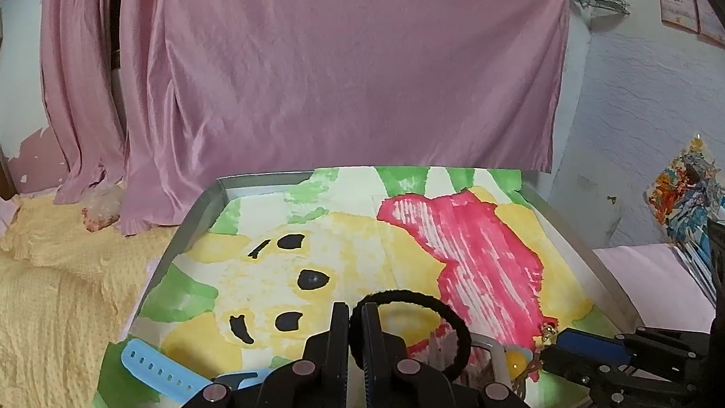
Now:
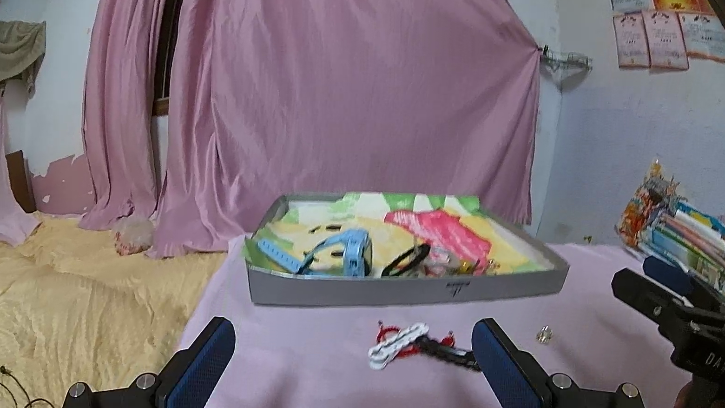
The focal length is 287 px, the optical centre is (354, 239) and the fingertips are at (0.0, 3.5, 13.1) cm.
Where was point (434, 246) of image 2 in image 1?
[460, 280]
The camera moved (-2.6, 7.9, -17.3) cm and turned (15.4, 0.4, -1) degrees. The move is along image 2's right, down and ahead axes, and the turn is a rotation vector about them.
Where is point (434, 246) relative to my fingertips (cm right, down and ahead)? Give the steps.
Same point in image 1: (460, 280)
Lens distortion: small
Without the rotation = (460, 280) rotated by (-15.4, -0.4, 1) degrees = (465, 366)
Disparity in y = 366 - 246 = 120 px
Pixels from centre = 366 - 239 = 127 px
Depth = (focal length * move down - pixels from centre * move ahead) / disparity = (287 * 7.9 - 127 * (-17.3)) / 120 = (2267.3 - (-2197.1)) / 120 = 4464.4 / 120 = 37.2 cm
Right of the camera: about 10.7 cm
Down from the camera: about 1.0 cm
From the fingertips = (right, down, depth) - fingertips = (10.7, 1.0, 37.2) - (0.0, 3.5, 13.1) = (10.7, -2.5, 24.1) cm
Between the fingers? no
